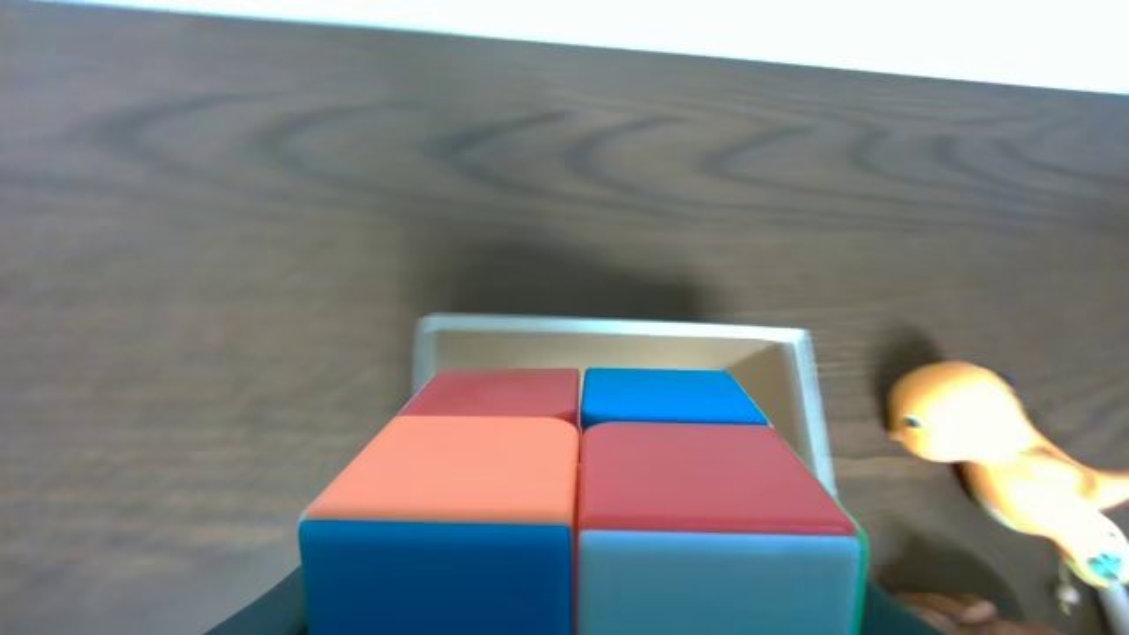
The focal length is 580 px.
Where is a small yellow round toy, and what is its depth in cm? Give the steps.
Position in the image: (958, 415)
Opposite edges: (989, 511), (1044, 438)
Size in pixels = √((1044 − 989)² + (511 − 438)²) = 91 px
Physical size ≈ 5.7 cm
Distance = focal length × physical size ÷ size in pixels = 580 × 5.7 ÷ 91 = 36.3 cm
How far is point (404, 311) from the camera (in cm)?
35.1
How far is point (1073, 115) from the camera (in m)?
0.558
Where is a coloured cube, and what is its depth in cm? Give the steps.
Position in the image: (436, 526)
Opposite edges: (300, 525), (570, 525)
Size in pixels = 570 − 300 = 270 px
Physical size ≈ 2.6 cm
Distance = focal length × physical size ÷ size in pixels = 580 × 2.6 ÷ 270 = 5.6 cm
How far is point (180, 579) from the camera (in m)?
0.282
